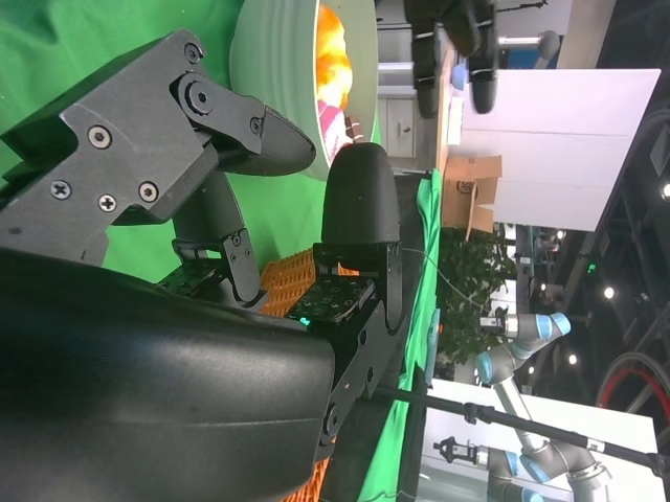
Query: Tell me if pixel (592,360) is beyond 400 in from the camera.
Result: nope
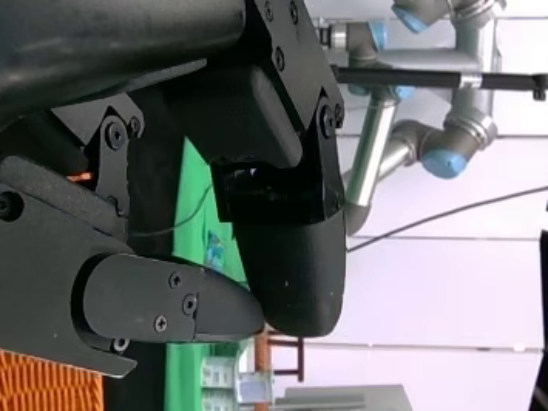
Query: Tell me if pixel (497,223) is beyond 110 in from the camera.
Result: nope
